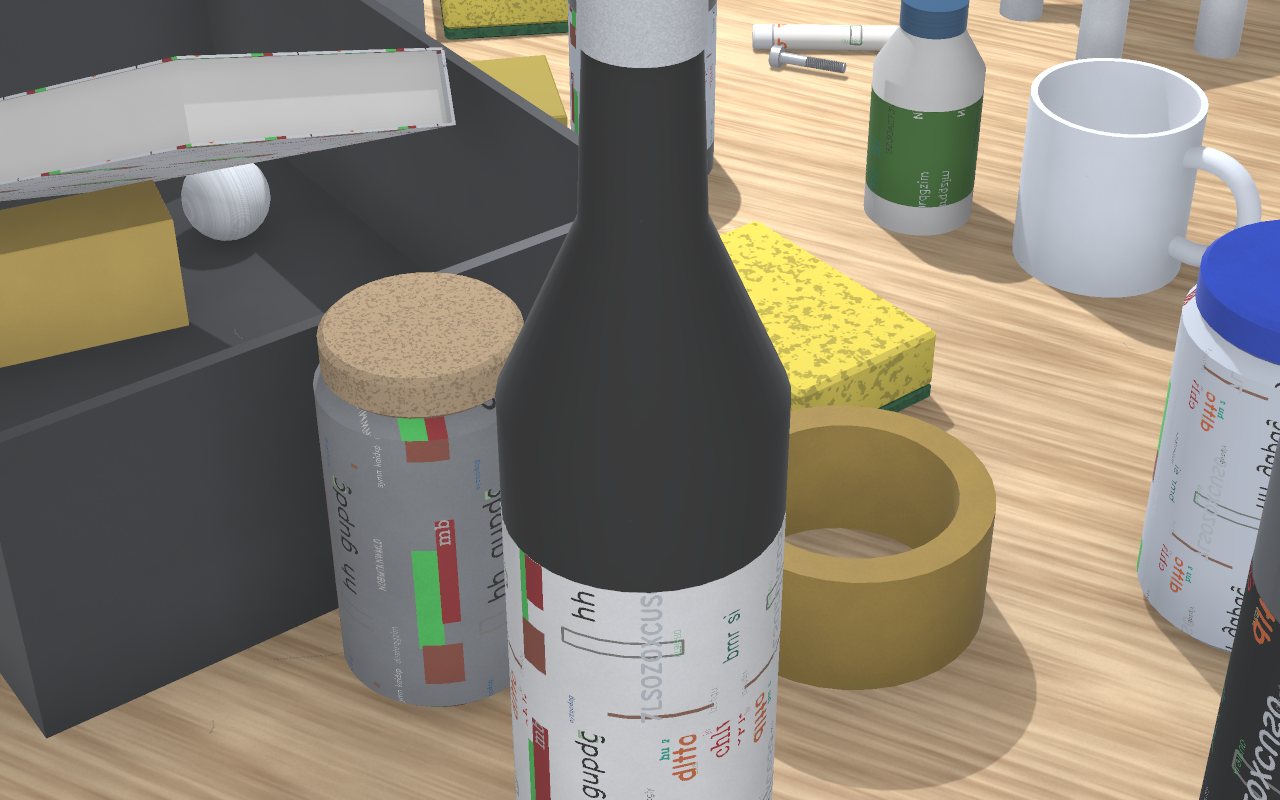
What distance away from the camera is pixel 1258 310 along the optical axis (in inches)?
25.59

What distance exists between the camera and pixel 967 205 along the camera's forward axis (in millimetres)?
958

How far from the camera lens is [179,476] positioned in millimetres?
669

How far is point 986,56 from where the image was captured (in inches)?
43.60

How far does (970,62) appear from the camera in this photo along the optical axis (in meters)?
0.92

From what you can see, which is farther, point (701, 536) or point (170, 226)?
point (170, 226)

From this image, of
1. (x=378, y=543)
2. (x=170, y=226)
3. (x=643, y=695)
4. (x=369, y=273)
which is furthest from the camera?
(x=369, y=273)

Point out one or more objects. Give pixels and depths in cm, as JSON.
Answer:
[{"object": "bolt", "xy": [802, 60], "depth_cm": 108.8}, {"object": "ball", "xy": [226, 201], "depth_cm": 92.0}]

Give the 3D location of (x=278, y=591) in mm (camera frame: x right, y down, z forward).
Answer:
(-126, 67, 719)

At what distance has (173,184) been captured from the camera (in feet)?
3.25

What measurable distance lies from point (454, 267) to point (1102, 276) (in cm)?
33.4

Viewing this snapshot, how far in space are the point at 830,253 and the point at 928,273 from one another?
4.6cm

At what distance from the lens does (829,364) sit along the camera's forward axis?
80.9 cm

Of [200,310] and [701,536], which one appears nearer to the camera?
[701,536]

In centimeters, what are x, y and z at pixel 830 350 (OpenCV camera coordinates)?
(7.6, -2.0, 81.7)

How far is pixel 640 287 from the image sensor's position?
488 mm

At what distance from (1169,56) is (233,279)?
0.52 m

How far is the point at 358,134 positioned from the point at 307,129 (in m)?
0.03
